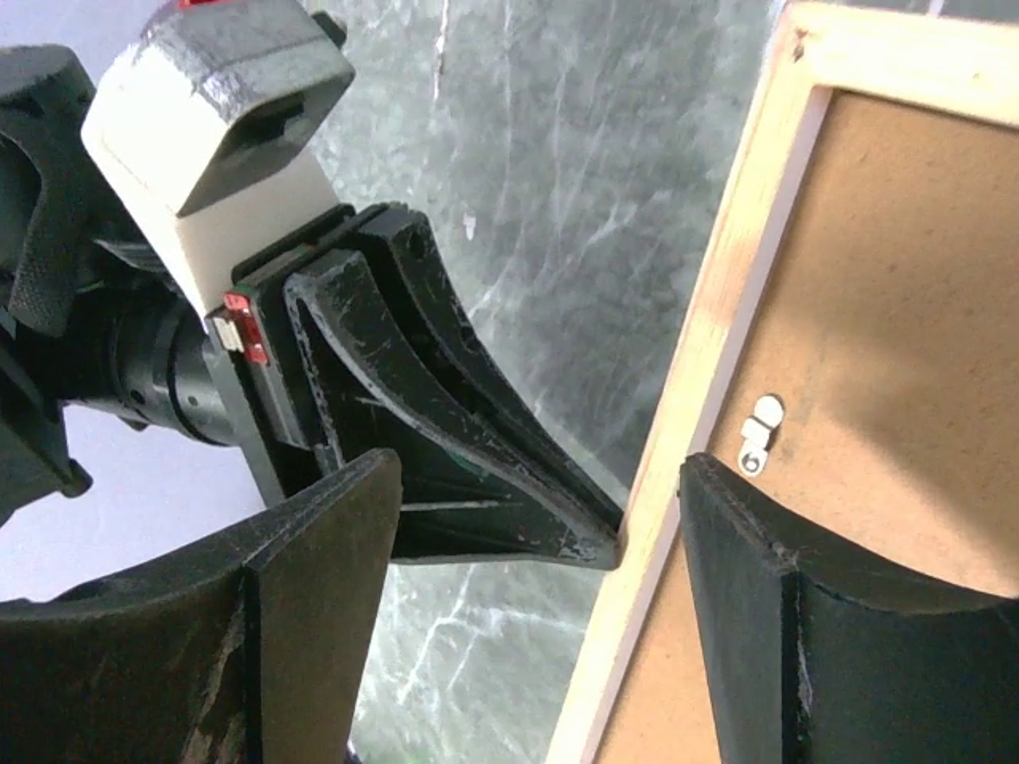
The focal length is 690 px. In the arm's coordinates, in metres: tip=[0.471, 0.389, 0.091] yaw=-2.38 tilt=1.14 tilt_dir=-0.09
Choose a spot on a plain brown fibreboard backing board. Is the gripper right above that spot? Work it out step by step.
Plain brown fibreboard backing board: pixel (987, 343)
Spot straight below the gripper: (732, 433)
Gap right in the picture ≈ 0.061 m
Gap up in the picture ≈ 0.028 m
Picture right, in the arm's axes = (cos(yaw), sin(yaw)) = (cos(-2.38), sin(-2.38)) = (-0.724, -0.690)
Picture up, in the arm's axes = (-sin(yaw), cos(yaw)) = (0.690, -0.724)
Move = gap right × picture right + gap up × picture up = 0.061 × (-0.724, -0.690) + 0.028 × (0.690, -0.724) = (-0.025, -0.062) m
Target = tip + move = (0.471, 0.389) + (-0.025, -0.062) = (0.446, 0.327) m
Length of the move = √((-0.025)² + (-0.062)²) = 0.067 m
Lined up (within 0.02 m)? 0.067 ≥ 0.02, so no
